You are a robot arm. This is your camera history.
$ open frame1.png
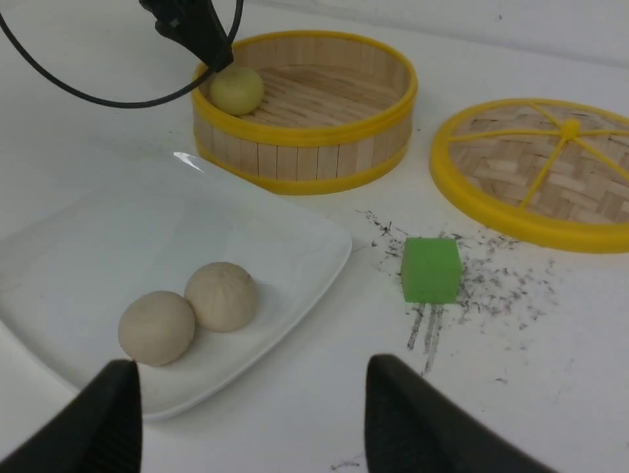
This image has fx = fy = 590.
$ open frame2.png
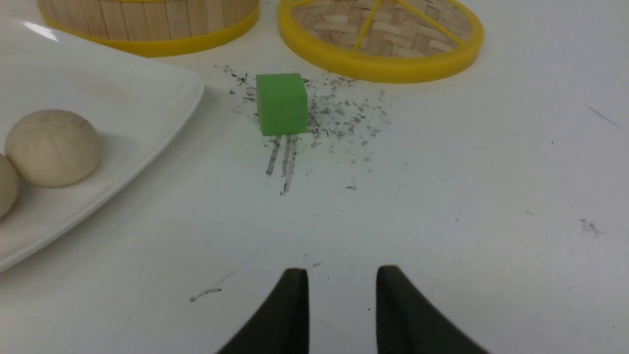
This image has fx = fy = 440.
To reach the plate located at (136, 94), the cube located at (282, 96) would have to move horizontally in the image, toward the left.
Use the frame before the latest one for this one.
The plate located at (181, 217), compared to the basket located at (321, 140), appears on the left side in the image.
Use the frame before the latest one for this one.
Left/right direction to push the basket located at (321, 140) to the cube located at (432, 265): right.
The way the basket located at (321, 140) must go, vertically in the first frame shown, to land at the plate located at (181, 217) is down.
